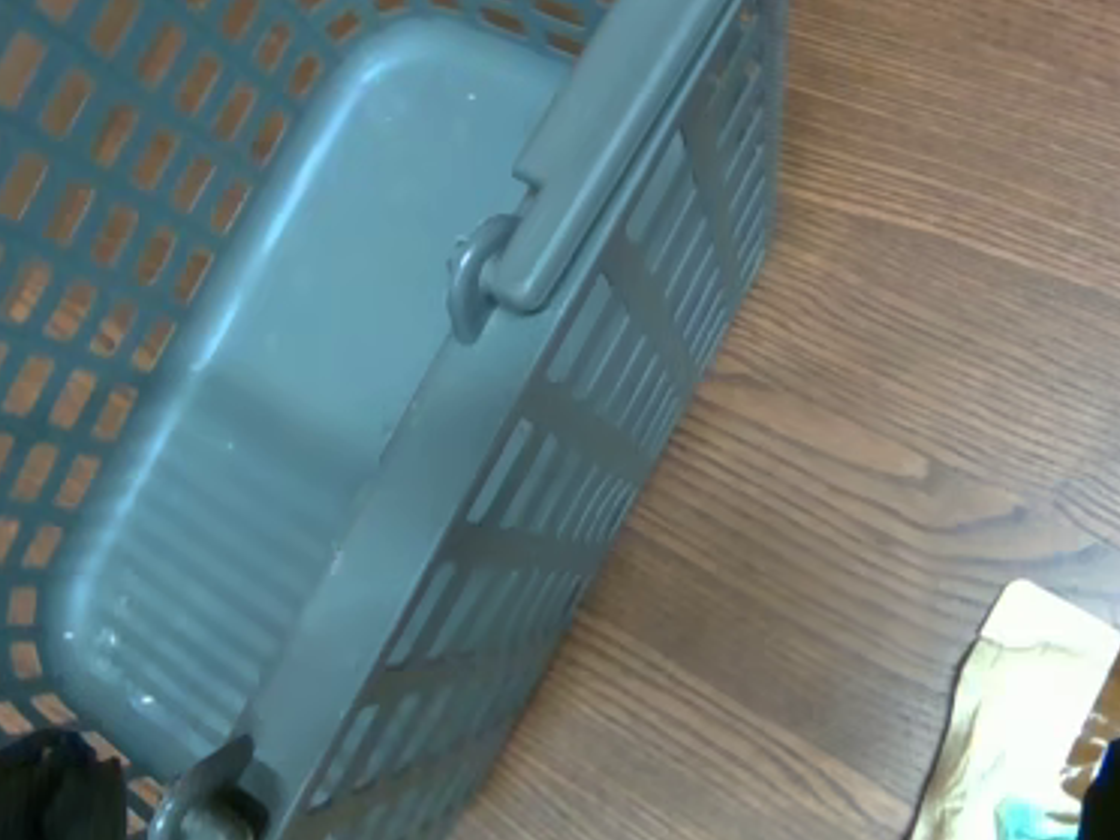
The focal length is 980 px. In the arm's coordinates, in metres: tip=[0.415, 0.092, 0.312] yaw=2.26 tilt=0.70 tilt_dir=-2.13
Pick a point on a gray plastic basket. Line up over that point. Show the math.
Gray plastic basket: pixel (188, 242)
Spot straight below the gripper: (775, 681)
Error right in the picture ~ -0.250 m
Error up in the picture ~ 0.190 m
Picture right, in the arm's axes = (cos(yaw), sin(yaw)) = (cos(2.26), sin(2.26)) = (-0.636, 0.772)
Picture up, in the arm's axes = (-sin(yaw), cos(yaw)) = (-0.772, -0.636)
Move = error right * picture right + error up * picture up = -0.250 * (-0.636, 0.772) + 0.190 * (-0.772, -0.636) = (0.012, -0.314) m
Target = tip + move = (0.415, 0.092) + (0.012, -0.314) = (0.427, -0.222) m
Distance to move = sqrt(0.012**2 + (-0.314)**2) = 0.314 m
Already lined up (within 0.02 m)? 0.314 >= 0.02, so no
